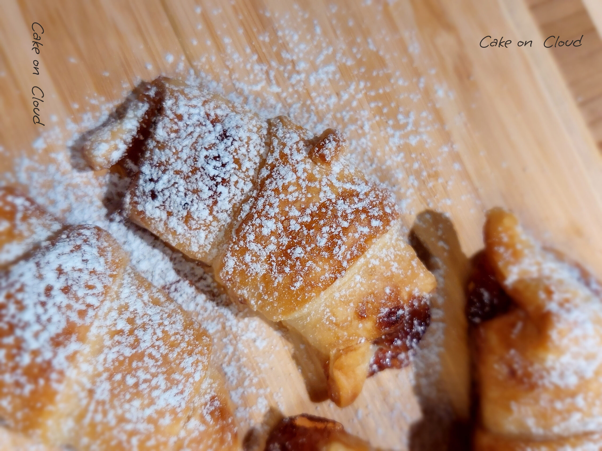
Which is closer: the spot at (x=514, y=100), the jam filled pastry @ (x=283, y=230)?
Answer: The jam filled pastry @ (x=283, y=230)
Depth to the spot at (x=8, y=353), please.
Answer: 4.4 inches
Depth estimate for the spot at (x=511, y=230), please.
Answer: 5.4 inches
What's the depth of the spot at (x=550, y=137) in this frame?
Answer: 6.1 inches
